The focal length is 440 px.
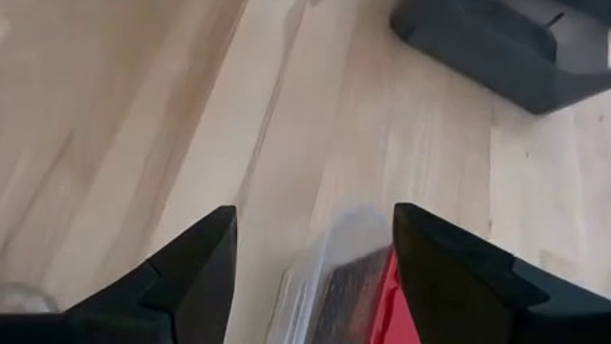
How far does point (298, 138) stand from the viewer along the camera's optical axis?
12.56 inches

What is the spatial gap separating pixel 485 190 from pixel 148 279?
0.34m

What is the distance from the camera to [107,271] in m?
0.24

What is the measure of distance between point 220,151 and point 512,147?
258mm

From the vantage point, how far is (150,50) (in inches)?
11.88

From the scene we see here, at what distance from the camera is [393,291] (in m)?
0.21

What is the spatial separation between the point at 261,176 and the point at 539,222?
234 millimetres

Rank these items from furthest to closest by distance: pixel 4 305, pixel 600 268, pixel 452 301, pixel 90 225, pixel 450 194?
pixel 600 268 > pixel 450 194 > pixel 90 225 > pixel 4 305 > pixel 452 301

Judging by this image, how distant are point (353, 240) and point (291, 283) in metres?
0.05

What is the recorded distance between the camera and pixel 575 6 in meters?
0.44

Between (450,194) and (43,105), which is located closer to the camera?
(43,105)

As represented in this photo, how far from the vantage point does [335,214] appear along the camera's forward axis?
30.8 cm

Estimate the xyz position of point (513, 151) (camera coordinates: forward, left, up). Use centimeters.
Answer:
(39.0, -17.9, 1.8)

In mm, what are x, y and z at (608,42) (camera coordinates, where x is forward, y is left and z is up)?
(410, -276, 119)

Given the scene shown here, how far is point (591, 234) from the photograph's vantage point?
1.266 feet

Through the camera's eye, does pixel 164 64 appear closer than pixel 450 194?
Yes

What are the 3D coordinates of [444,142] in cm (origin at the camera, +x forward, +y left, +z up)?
(36.7, -11.3, 2.5)

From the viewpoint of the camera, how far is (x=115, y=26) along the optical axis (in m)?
0.30

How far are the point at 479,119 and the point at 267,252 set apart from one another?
229 millimetres

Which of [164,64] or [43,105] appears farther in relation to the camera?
[164,64]

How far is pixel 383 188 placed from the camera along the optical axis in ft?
1.08

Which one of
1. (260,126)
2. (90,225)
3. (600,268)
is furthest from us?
(600,268)

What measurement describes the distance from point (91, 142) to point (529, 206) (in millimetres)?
340
